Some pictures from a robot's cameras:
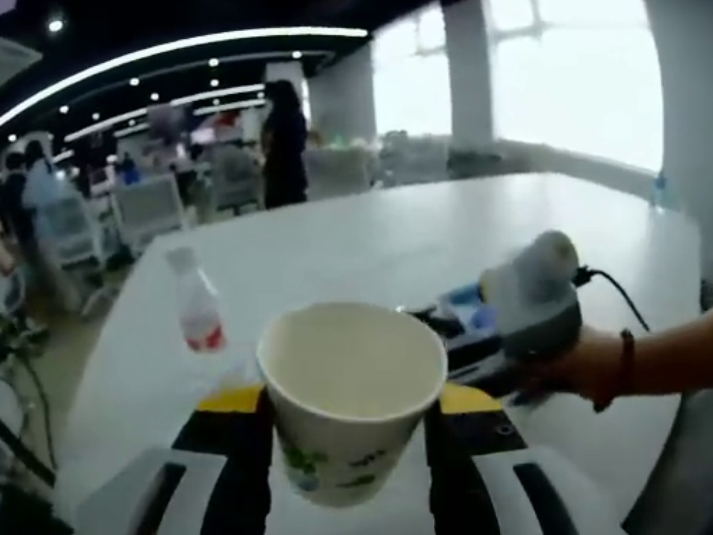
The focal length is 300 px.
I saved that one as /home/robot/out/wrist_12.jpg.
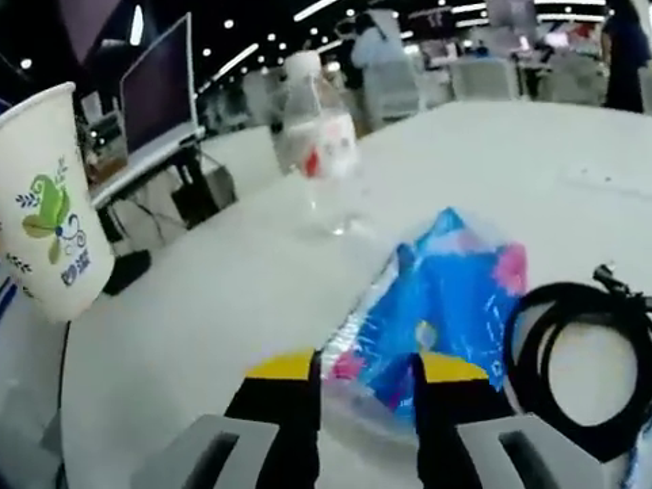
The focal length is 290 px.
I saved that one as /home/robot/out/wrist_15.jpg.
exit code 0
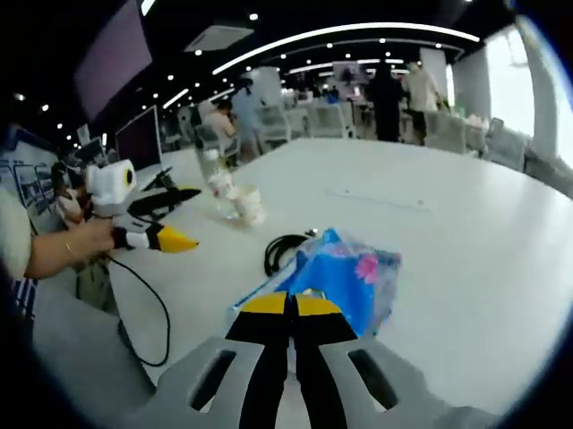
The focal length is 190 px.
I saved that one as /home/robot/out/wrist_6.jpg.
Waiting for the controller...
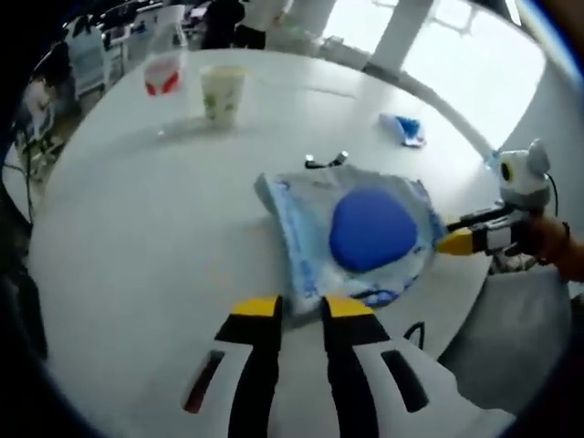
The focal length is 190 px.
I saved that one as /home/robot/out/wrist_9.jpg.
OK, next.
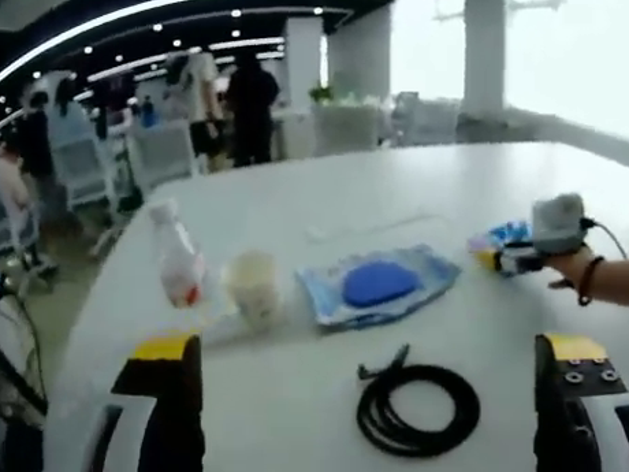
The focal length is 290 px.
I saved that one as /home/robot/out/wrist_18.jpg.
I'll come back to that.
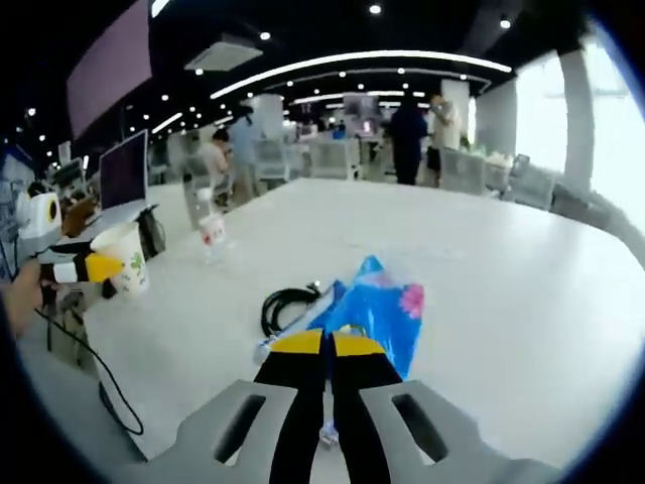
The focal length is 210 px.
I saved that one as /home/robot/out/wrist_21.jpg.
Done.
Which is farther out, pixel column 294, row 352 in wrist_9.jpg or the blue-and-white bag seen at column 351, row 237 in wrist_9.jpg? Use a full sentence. Out of pixel column 294, row 352 in wrist_9.jpg and the blue-and-white bag seen at column 351, row 237 in wrist_9.jpg, the one further from the camera is the blue-and-white bag seen at column 351, row 237 in wrist_9.jpg.
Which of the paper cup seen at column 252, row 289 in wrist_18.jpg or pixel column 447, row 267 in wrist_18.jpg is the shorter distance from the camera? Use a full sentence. Of the paper cup seen at column 252, row 289 in wrist_18.jpg and pixel column 447, row 267 in wrist_18.jpg, the shallower in depth is the paper cup seen at column 252, row 289 in wrist_18.jpg.
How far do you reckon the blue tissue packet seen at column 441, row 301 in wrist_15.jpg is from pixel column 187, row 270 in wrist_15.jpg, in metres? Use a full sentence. From the blue tissue packet seen at column 441, row 301 in wrist_15.jpg to pixel column 187, row 270 in wrist_15.jpg it is 0.300 m.
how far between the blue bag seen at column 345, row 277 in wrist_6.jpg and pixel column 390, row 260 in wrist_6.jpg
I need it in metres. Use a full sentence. The distance from the blue bag seen at column 345, row 277 in wrist_6.jpg to pixel column 390, row 260 in wrist_6.jpg is 0.142 m.
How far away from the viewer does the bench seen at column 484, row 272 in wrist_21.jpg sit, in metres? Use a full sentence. The camera sees the bench seen at column 484, row 272 in wrist_21.jpg at a depth of 0.357 m.
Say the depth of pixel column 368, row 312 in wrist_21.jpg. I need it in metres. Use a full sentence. From the lens, pixel column 368, row 312 in wrist_21.jpg is about 0.141 m away.
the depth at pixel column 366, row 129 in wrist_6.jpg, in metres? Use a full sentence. Pixel column 366, row 129 in wrist_6.jpg lies at roughly 2.700 m from the camera.
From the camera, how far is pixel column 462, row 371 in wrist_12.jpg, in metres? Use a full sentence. Pixel column 462, row 371 in wrist_12.jpg lies at roughly 0.210 m from the camera.
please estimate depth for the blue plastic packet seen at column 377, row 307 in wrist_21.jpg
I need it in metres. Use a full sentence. The z-distance from the camera to the blue plastic packet seen at column 377, row 307 in wrist_21.jpg is 0.145 m.
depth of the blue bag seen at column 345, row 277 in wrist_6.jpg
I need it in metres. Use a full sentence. Judging by eye, the blue bag seen at column 345, row 277 in wrist_6.jpg is 0.152 m from the camera.
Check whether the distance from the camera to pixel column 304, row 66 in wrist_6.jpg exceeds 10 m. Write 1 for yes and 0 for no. 0
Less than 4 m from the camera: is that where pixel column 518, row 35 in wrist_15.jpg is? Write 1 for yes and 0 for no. 1
